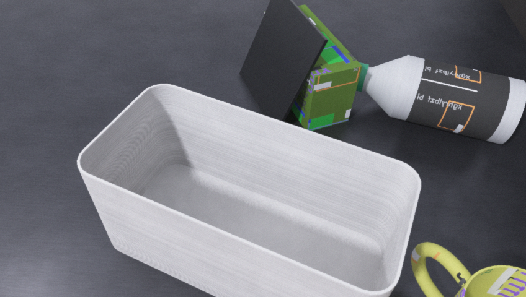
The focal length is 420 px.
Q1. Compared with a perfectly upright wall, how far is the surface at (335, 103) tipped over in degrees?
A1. 0

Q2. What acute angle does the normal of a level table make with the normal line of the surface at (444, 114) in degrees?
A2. 83

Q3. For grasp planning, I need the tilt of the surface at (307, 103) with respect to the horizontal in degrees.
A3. 90

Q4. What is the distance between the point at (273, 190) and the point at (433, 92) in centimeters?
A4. 18.6

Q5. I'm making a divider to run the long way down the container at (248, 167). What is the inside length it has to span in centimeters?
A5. 21.1

